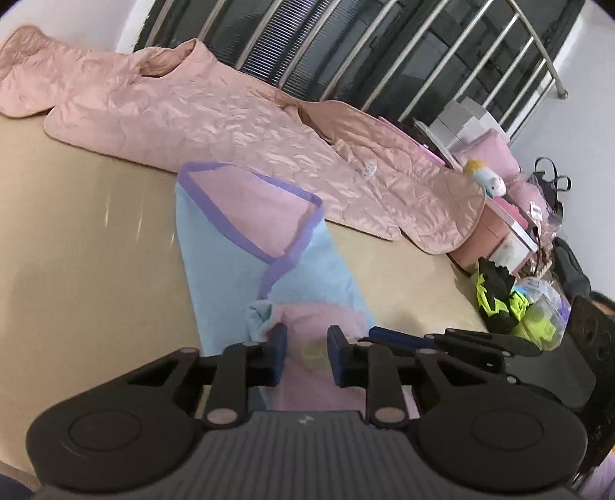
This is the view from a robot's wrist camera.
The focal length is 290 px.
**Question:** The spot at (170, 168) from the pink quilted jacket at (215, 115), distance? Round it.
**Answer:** About 22 cm, straight-line.

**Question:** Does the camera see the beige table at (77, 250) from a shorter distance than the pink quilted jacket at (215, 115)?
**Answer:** Yes.

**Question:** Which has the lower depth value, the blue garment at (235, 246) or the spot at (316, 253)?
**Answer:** The blue garment at (235, 246), it seems.

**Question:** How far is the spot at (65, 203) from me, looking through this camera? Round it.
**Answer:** Estimated at 15 cm.

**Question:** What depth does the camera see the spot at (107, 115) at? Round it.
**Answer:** About 24 cm.

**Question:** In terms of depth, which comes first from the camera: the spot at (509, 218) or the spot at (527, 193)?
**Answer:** The spot at (509, 218) sits closer.

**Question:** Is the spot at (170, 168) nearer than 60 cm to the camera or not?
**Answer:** Yes.

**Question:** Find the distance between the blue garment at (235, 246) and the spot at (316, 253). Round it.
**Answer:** Somewhere around 8 cm.

